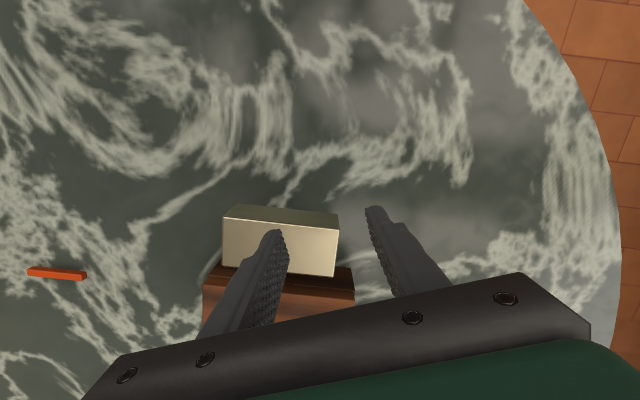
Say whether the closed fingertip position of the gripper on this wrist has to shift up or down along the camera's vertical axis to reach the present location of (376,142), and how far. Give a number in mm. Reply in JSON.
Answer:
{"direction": "up", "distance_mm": 88}

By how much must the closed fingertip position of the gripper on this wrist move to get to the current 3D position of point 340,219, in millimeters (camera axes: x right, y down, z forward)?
(21, 1, 154)

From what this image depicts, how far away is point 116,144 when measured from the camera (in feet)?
1.043

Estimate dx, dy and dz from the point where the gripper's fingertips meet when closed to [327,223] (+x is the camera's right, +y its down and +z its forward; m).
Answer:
(0.002, -0.002, 0.058)

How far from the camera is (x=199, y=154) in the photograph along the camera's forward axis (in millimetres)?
320

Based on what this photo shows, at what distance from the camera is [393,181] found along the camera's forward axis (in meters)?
0.325

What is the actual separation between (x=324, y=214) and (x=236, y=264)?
91 millimetres

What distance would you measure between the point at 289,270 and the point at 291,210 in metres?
0.057

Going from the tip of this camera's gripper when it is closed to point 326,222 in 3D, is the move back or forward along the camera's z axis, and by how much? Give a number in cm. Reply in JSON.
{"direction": "forward", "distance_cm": 6.0}

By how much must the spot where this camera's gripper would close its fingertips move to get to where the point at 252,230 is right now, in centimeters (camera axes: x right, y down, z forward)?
(-6.1, 0.3, 5.0)

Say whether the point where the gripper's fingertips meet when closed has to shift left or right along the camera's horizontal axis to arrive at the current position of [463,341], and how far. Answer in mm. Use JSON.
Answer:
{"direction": "right", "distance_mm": 24}

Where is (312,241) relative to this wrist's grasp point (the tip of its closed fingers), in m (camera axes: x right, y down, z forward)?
(-0.011, 0.012, 0.052)

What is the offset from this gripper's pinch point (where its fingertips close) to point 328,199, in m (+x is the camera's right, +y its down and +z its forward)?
(0.006, -0.024, 0.147)

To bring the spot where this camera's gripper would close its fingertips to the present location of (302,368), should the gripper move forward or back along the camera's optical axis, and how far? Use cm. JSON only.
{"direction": "back", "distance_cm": 12.7}

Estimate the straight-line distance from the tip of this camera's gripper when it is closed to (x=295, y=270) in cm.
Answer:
7.5

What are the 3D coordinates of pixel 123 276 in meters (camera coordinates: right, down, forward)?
(-0.258, 0.100, 0.363)

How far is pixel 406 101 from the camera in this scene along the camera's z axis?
301mm

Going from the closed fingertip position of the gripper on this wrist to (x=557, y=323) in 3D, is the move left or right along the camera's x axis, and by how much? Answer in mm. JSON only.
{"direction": "right", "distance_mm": 41}

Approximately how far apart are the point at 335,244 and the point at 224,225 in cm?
9.5

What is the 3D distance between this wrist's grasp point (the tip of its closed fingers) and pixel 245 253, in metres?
0.091
